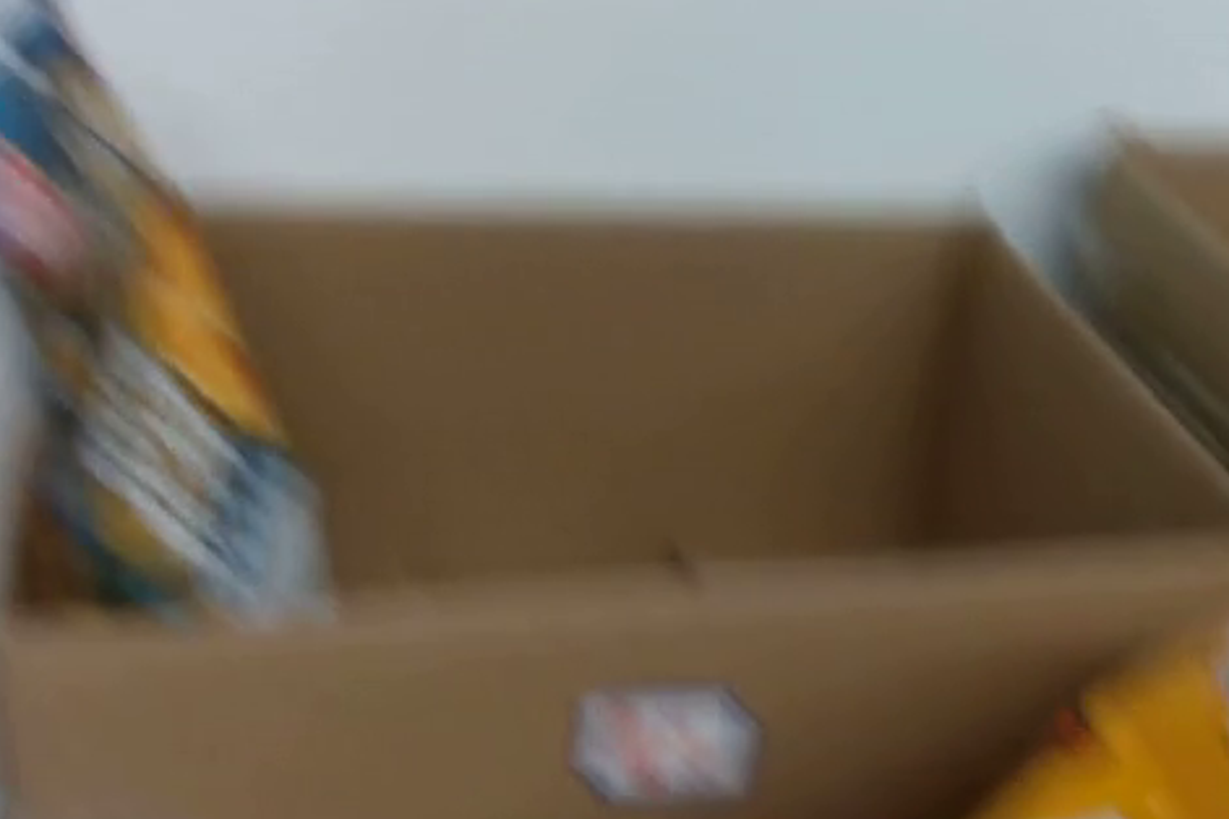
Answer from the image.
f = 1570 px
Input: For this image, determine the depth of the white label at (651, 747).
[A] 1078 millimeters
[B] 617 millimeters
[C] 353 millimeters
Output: [C]
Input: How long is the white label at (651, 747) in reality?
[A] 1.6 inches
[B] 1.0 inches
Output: [A]
